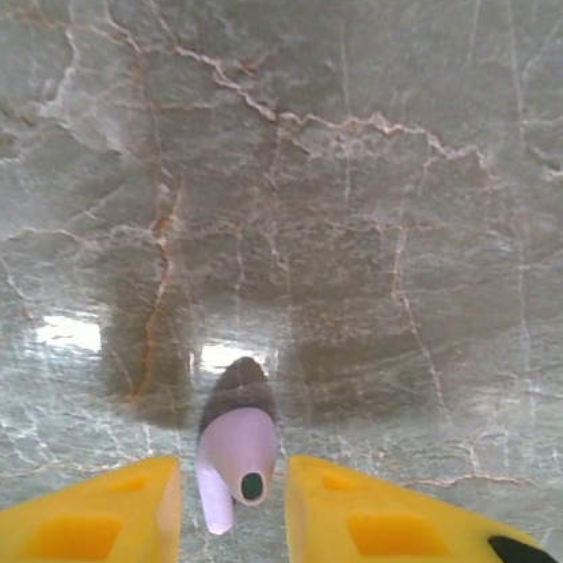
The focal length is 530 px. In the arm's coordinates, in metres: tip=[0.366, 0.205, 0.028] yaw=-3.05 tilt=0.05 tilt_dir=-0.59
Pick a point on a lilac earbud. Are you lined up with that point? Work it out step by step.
Lilac earbud: pixel (238, 457)
Going straight down, the gripper lands at: (234, 478)
Error right in the picture ≈ 0.001 m
Error up in the picture ≈ 0.006 m
Picture right, in the arm's axes = (cos(yaw), sin(yaw)) = (cos(-3.05), sin(-3.05)) = (-0.996, -0.091)
Picture up, in the arm's axes = (-sin(yaw), cos(yaw)) = (0.091, -0.996)
Move = error right * picture right + error up * picture up = 0.001 * (-0.996, -0.091) + 0.006 * (0.091, -0.996) = (0.000, -0.006) m
Goal = tip + move = (0.366, 0.205) + (0.000, -0.006) = (0.366, 0.199) m
Length of the move = sqrt(0.000^2 + (-0.006)^2) = 0.006 m
Lined up (within 0.02 m)? 0.006 < 0.02, so yes
